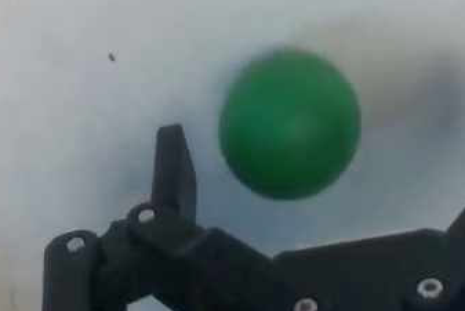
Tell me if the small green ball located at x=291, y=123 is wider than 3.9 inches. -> no
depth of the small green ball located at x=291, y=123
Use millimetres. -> I'd estimate 232 millimetres.
